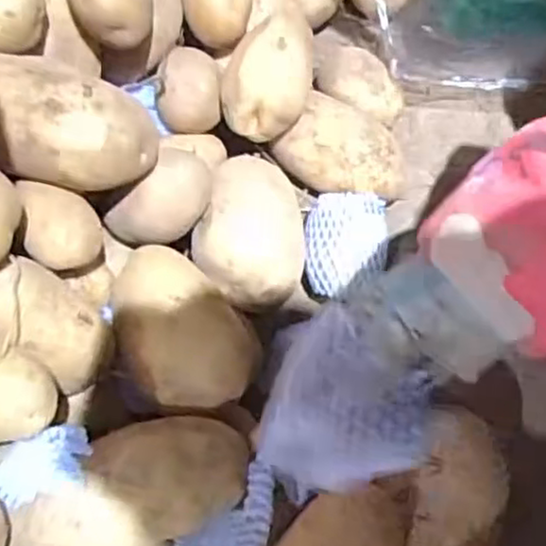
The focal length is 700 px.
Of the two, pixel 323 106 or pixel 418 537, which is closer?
pixel 418 537

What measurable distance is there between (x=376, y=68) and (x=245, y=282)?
0.238 metres

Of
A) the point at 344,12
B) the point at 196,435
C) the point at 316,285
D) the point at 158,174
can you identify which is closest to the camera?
the point at 196,435

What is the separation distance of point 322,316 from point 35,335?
0.189 metres

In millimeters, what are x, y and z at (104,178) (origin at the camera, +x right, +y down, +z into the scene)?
(-111, -63, 465)

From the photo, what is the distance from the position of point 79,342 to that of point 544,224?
30.0 centimetres

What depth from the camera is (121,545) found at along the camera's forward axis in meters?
0.441

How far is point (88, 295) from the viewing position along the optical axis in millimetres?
521

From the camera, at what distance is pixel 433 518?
469 millimetres

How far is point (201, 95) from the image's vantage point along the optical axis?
0.585m

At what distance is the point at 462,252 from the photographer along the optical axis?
34.7cm

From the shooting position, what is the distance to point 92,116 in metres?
0.448

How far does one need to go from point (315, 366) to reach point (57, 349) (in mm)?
186

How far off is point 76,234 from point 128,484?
0.162 m

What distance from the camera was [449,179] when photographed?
656mm

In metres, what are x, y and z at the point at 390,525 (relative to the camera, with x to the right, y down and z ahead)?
(0.069, 0.148, 0.422)

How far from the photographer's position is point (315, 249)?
578 mm

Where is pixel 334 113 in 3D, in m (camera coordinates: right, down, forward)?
(0.054, -0.138, 0.598)

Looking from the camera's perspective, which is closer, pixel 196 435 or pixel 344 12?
pixel 196 435

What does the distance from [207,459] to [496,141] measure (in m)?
0.417

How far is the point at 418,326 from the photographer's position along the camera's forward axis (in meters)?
0.355

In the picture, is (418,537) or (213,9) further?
(213,9)

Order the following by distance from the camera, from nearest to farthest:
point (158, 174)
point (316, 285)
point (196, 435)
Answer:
point (196, 435) → point (158, 174) → point (316, 285)
